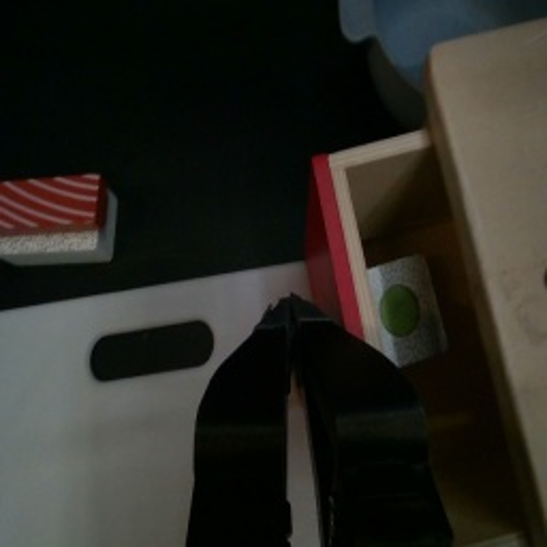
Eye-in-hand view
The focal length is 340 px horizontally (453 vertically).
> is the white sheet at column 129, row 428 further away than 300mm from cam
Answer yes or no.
No
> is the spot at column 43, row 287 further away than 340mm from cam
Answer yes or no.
No
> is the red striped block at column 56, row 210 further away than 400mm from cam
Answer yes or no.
No
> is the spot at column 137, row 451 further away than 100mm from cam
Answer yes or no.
Yes
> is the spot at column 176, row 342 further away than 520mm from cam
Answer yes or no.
No
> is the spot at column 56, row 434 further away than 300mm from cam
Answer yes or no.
No
